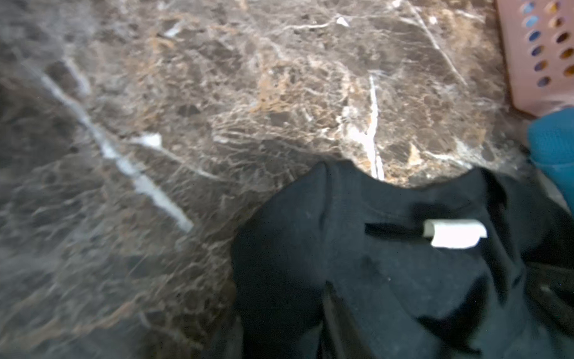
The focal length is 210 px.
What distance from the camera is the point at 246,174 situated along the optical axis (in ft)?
0.349

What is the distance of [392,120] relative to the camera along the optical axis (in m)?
0.147

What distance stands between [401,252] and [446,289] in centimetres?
3.7

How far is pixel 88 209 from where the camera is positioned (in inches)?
3.27

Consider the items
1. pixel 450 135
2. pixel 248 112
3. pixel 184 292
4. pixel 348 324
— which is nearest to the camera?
pixel 348 324

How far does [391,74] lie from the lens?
15.3 cm

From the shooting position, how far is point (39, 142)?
0.264ft

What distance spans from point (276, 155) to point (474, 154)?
17.0cm

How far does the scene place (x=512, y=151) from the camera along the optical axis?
19.3 cm

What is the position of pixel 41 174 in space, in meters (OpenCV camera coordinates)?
(-0.094, -0.002, 0.080)

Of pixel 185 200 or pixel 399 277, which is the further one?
pixel 399 277

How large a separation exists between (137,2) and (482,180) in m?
0.243

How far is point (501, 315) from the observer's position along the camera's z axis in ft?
0.449

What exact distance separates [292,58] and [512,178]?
0.646 feet

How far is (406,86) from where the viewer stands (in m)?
0.157

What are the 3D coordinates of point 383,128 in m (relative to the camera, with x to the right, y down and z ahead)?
(0.066, -0.033, 0.143)

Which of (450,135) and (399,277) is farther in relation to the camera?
(450,135)

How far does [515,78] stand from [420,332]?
0.774ft

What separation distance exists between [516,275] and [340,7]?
0.683ft

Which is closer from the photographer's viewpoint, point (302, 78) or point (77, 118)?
point (77, 118)

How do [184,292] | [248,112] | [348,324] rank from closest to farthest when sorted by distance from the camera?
1. [348,324]
2. [184,292]
3. [248,112]

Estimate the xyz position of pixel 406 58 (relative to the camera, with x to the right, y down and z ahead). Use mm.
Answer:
(93, -89, 161)

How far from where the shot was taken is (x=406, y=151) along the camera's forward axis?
0.483 ft
